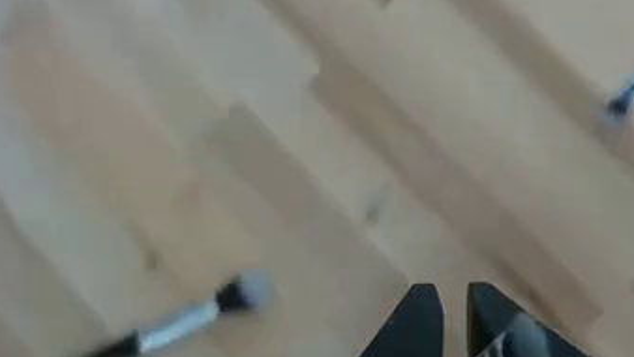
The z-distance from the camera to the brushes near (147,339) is 12.6 inches.
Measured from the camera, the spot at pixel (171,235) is 13.1 inches away.
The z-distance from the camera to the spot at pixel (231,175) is 12.9 inches.
